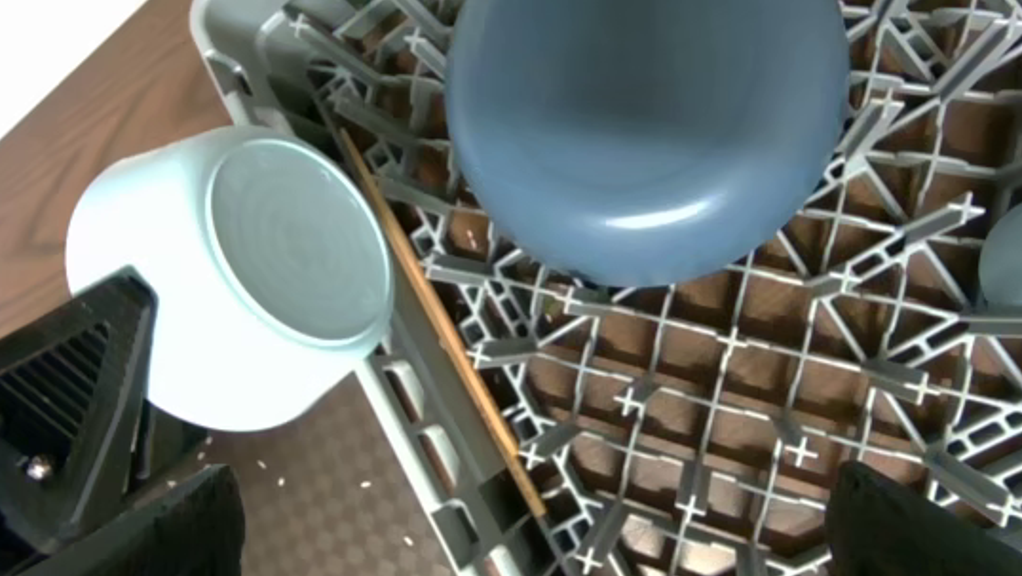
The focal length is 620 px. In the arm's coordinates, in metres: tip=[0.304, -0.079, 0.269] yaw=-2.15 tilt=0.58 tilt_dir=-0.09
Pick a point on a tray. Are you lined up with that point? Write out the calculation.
Tray: pixel (686, 396)
Spot straight below the gripper: (677, 388)
Gap right in the image ≈ 0.005 m
Gap up in the image ≈ -0.004 m
Image right, in the arm's axes = (cos(yaw), sin(yaw)) = (cos(-2.15), sin(-2.15)) = (-0.547, -0.837)
Image up, in the arm's axes = (-sin(yaw), cos(yaw)) = (0.837, -0.547)
Move = gap right × image right + gap up × image up = 0.005 × (-0.547, -0.837) + (-0.004) × (0.837, -0.547) = (-0.006, -0.002) m
Target = tip + move = (0.304, -0.079) + (-0.006, -0.002) = (0.298, -0.081) m
Distance to move = √((-0.006)² + (-0.002)²) = 0.006 m
Lined up (within 0.02 m)? 0.006 < 0.02, so yes
